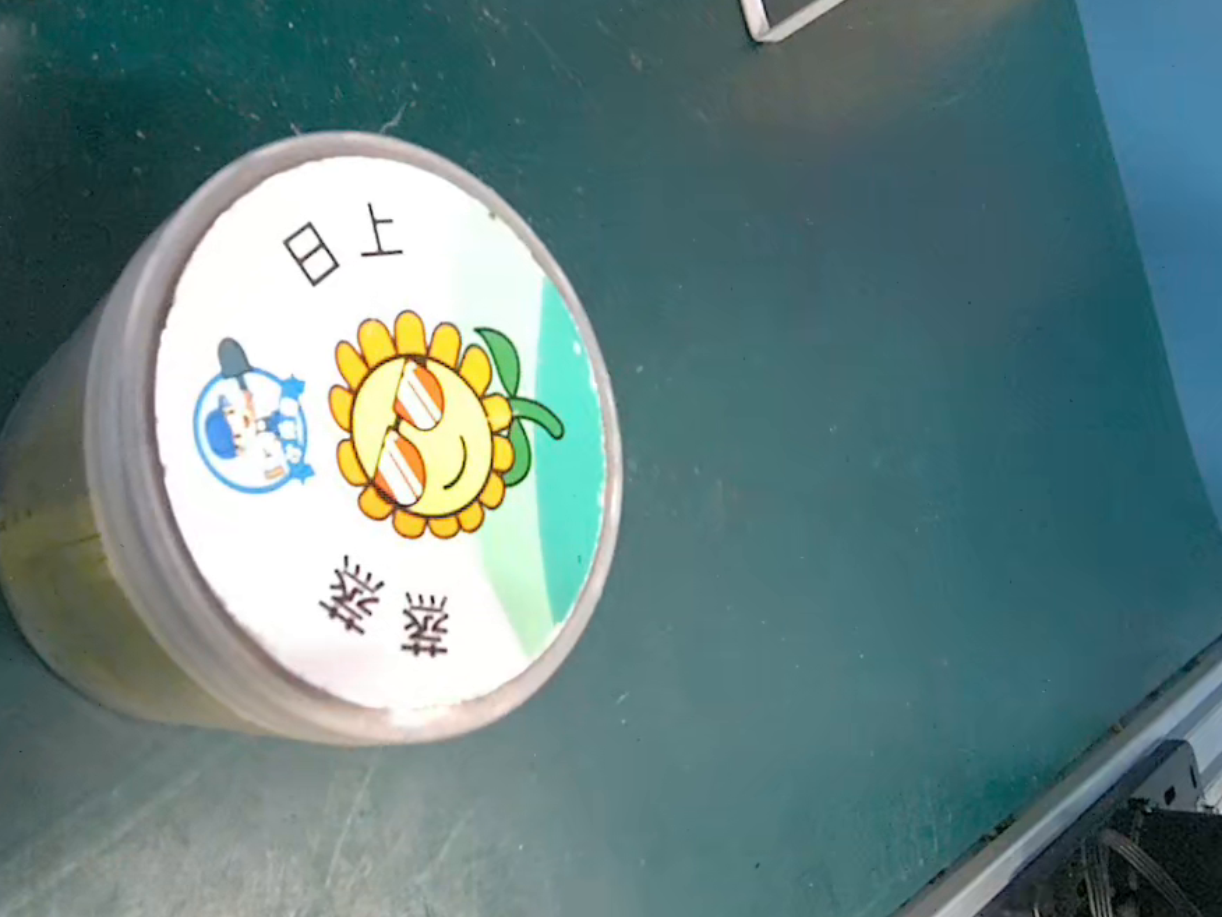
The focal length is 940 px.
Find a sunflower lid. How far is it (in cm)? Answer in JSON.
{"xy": [382, 398], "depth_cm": 12.7}
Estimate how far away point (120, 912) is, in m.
0.171
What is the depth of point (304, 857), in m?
0.194
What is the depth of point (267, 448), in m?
0.116
